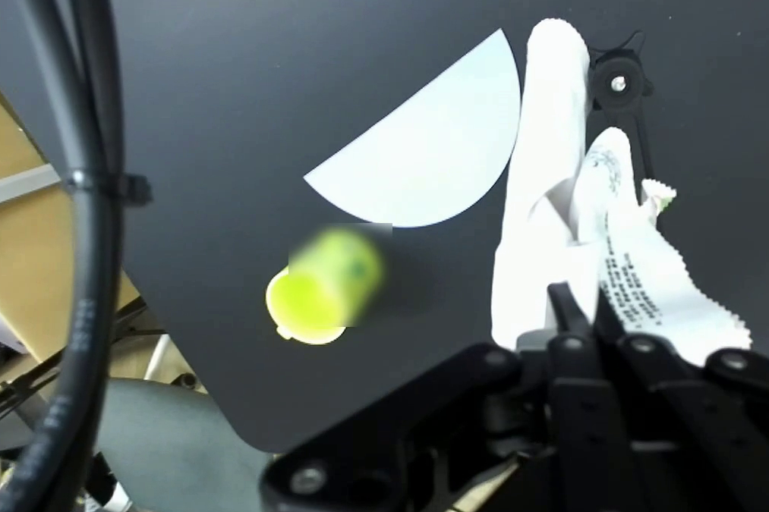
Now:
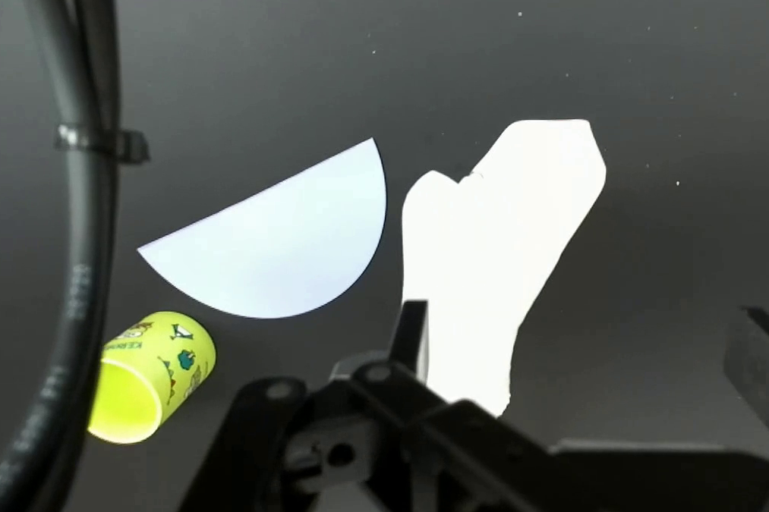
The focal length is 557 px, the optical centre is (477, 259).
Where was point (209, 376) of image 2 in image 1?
[380, 282]
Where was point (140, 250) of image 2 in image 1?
[306, 178]
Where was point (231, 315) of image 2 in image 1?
[388, 226]
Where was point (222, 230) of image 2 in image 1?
[372, 147]
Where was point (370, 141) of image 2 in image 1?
[498, 32]
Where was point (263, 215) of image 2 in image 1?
[407, 126]
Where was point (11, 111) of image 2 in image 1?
[186, 66]
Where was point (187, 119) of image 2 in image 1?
[329, 44]
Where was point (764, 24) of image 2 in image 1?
out of view
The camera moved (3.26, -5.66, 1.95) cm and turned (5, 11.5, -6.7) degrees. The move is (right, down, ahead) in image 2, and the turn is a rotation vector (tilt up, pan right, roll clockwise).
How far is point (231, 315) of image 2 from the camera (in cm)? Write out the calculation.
Match in image 1: (388, 226)
Lens distortion: small
Without the rotation = (388, 226) rotated by (-5, -11.5, 6.7) degrees = (270, 257)
Shift in y = 257 - 315 = -58 px
Pixels from centre = 257 - 259 = -2 px
Depth = (focal length · move down - pixels from centre · move ahead) / shift = (557 · (-5.66) - (-2) · 1.95) / (-58) = (-3152.62 - (-3.9)) / (-58) = -3148.72 / (-58) = 54.3 cm
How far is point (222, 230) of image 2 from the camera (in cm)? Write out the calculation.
Match in image 1: (372, 147)
Lens distortion: small
Without the rotation = (372, 147) rotated by (-5, -11.5, 6.7) degrees = (265, 173)
Shift in y = 173 - 230 = -57 px
Pixels from centre = 173 - 259 = -86 px
Depth = (focal length · move down - pixels from centre · move ahead) / shift = (557 · (-5.66) - (-86) · 1.95) / (-57) = (-3152.62 - (-167.7)) / (-57) = -2984.92 / (-57) = 52.4 cm
